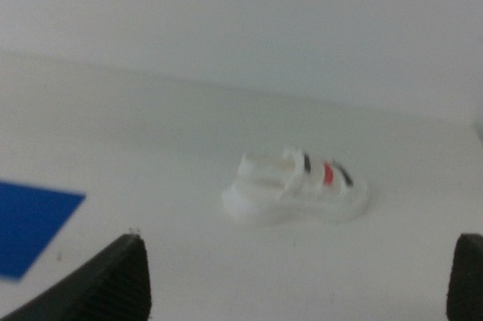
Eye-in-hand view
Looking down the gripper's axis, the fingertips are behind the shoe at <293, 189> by 27.7 cm.
